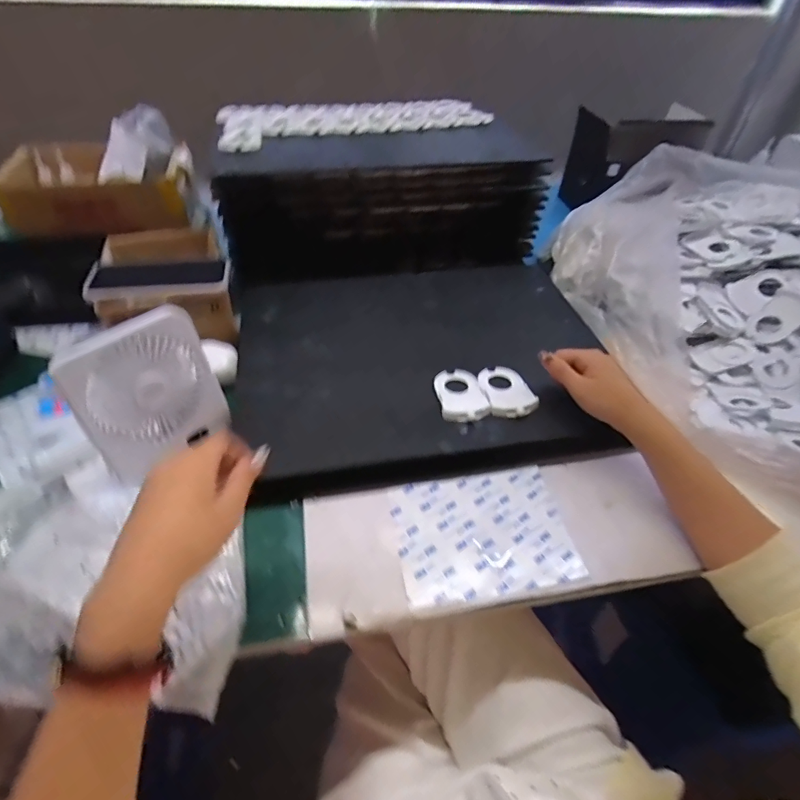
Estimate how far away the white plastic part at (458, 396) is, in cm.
54.6
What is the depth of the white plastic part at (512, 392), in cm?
55.5
